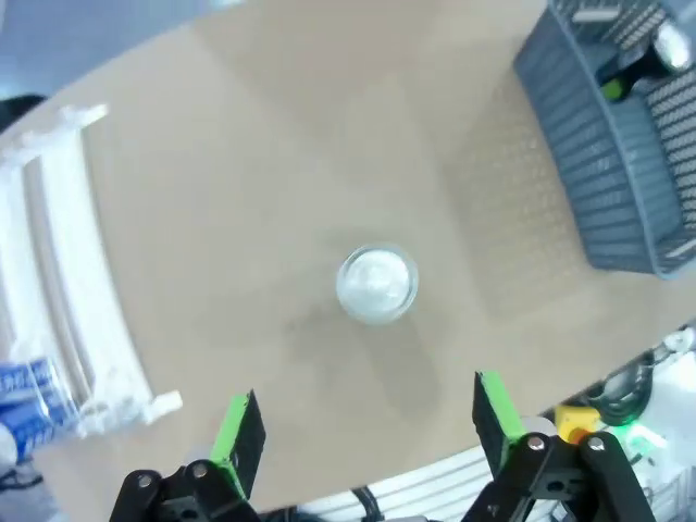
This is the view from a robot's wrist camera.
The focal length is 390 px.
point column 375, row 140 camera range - 0.400 m
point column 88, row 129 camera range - 0.381 m
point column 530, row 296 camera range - 0.413 m
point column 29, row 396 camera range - 0.315 m
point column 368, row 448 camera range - 0.407 m
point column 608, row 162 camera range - 0.313 m
